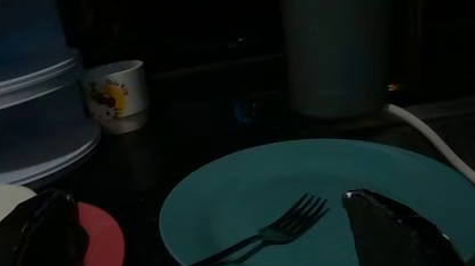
- What would you say the width of the small white mug is? I need it in mm. Return JSON.
- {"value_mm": 77}
- So which is further, the fork at (x=307, y=211) or the small white mug? Return JSON.
- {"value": "small white mug"}
